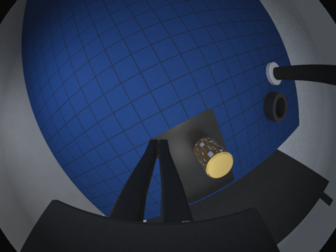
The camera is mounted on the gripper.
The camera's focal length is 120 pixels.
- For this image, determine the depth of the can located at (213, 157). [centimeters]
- 25.0cm from the camera.
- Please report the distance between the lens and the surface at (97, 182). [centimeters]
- Approximately 36.4cm.
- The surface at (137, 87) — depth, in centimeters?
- Roughly 30.2cm.
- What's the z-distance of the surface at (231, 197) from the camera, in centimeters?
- Around 59.7cm.
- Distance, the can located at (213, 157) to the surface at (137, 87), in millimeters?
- About 254mm apart.
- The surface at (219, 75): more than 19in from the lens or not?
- No.
